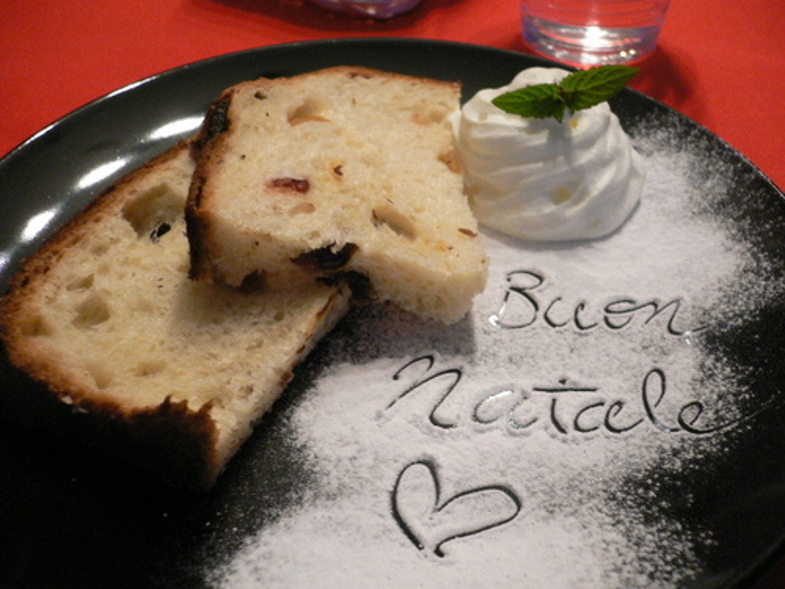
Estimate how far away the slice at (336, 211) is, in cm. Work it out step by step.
Endpoints: (186, 220), (477, 222)
Real span ≈ 9.2 cm
Span in pixels = √((477 − 186)² + (222 − 220)²) = 291 px
Focal length ≈ 790 px
Distance = focal length × real span / span in pixels = 790 × 9.2 / 291 = 25.0 cm
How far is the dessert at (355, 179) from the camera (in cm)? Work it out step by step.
Endpoints: (186, 224), (478, 226)
Real span ≈ 9.2 cm
Span in pixels = √((478 − 186)² + (226 − 224)²) = 292 px
Distance = focal length × real span / span in pixels = 790 × 9.2 / 292 = 24.9 cm
